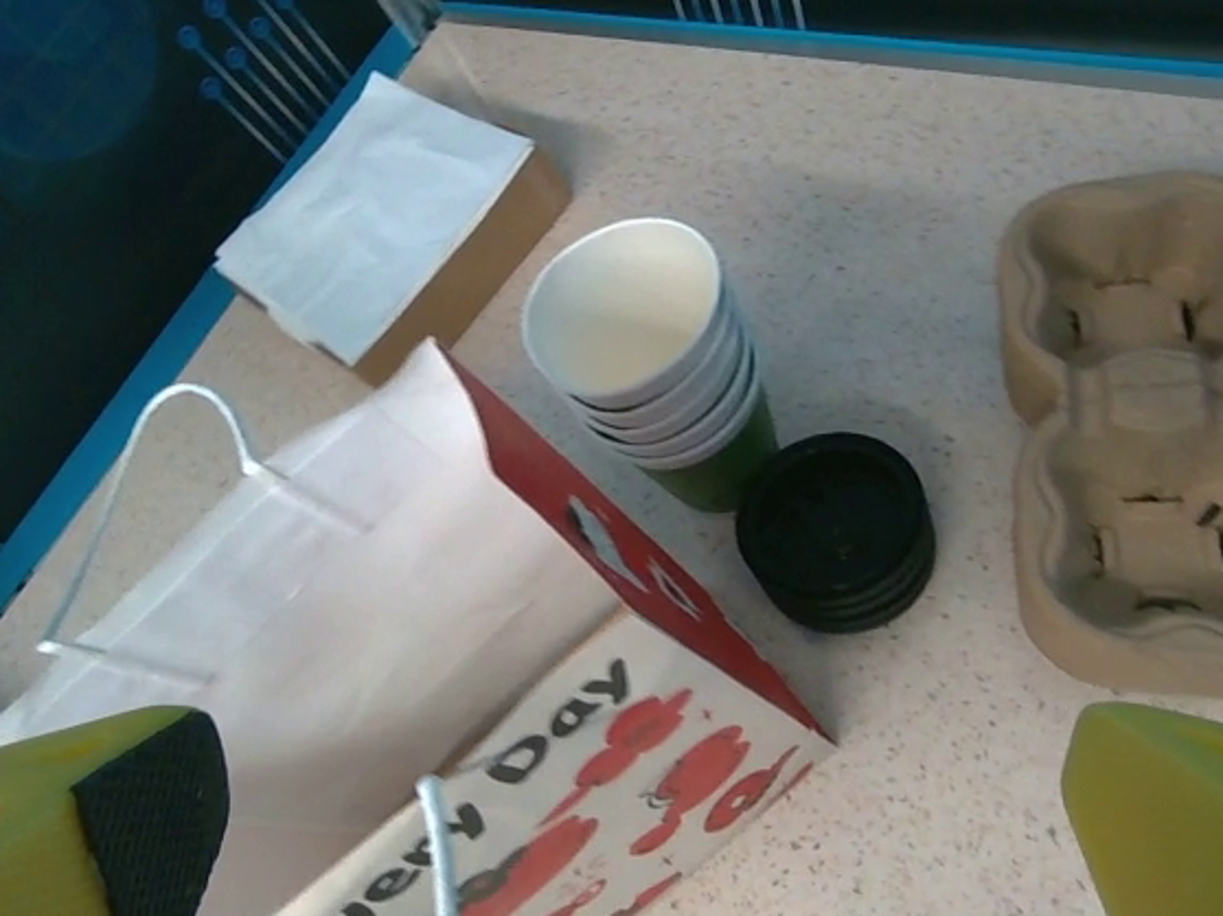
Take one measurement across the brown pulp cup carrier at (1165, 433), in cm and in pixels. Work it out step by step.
Physical size ≈ 21.6 cm
Opposite edges: (1149, 176), (1181, 690)
Size in pixels = √((1181 - 1149)² + (690 - 176)²) = 515 px
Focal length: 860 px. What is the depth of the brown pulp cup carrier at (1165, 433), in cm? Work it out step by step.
Distance = focal length · physical size / size in pixels = 860 · 21.6 / 515 = 36.1 cm
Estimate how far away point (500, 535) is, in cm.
33.1
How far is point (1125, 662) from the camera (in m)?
0.303
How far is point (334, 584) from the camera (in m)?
0.307
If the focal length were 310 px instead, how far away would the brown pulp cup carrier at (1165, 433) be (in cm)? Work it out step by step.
Distance = focal length · physical size / size in pixels = 310 · 21.6 / 515 = 13.0 cm
